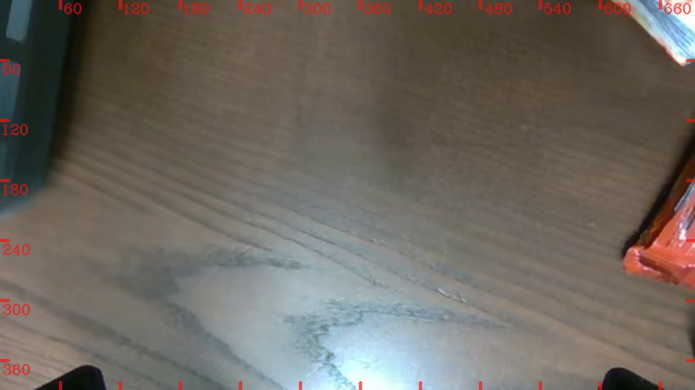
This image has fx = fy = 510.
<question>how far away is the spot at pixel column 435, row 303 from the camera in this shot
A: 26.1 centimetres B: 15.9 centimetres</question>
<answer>A</answer>
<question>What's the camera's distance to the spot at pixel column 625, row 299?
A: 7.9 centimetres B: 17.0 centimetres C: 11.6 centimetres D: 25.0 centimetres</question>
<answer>D</answer>
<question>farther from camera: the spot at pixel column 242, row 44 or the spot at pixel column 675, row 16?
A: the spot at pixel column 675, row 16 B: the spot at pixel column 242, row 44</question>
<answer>B</answer>
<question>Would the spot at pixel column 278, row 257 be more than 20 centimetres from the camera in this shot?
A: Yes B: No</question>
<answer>A</answer>
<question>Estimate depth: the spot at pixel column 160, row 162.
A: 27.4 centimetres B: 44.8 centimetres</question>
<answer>A</answer>
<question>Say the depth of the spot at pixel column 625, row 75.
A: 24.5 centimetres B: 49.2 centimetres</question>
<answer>A</answer>
